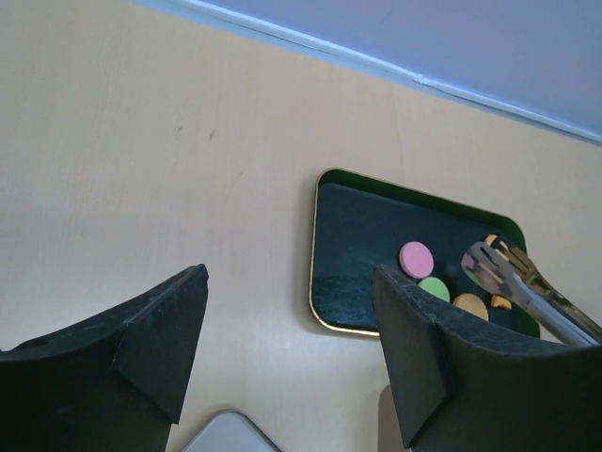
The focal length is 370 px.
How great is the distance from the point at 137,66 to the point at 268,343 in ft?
1.056

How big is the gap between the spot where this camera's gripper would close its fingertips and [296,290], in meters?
0.227

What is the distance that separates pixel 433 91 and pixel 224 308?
1.537ft

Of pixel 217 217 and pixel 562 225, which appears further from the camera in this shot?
pixel 562 225

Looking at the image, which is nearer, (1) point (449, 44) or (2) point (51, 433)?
(2) point (51, 433)

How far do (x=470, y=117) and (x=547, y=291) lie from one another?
0.327 meters

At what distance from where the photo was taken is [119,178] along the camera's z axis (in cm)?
34.6

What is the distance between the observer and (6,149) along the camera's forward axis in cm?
31.9

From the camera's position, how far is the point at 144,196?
1.147 feet

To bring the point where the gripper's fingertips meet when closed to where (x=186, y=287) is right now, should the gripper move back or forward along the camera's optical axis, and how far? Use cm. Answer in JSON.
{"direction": "back", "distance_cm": 2.4}

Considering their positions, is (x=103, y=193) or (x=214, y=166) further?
(x=214, y=166)

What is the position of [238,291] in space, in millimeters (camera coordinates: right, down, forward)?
(-62, 57, 351)

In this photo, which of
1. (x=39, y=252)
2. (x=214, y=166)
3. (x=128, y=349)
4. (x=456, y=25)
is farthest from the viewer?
(x=456, y=25)

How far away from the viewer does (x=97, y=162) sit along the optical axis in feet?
1.128

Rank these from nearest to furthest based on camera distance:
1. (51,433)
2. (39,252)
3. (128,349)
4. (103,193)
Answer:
(51,433)
(128,349)
(39,252)
(103,193)

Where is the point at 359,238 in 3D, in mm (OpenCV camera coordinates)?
(64, 8, 421)

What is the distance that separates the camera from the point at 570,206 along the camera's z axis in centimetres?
59.6

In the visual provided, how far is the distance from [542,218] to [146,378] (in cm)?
61.8

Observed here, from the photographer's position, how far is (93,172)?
0.339 meters

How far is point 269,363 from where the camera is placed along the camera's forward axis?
33.9cm

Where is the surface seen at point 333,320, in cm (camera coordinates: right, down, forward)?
(3.0, 9.1, 37.5)

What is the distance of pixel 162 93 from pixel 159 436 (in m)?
0.374

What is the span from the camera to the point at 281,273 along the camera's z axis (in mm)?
373

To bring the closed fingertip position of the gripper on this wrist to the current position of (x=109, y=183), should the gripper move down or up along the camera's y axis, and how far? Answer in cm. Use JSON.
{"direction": "up", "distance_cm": 6.1}

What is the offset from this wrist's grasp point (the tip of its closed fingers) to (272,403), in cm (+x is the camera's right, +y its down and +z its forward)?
(-2.2, 13.8, 17.9)

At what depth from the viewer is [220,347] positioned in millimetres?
328

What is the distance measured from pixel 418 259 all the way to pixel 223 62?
327 millimetres
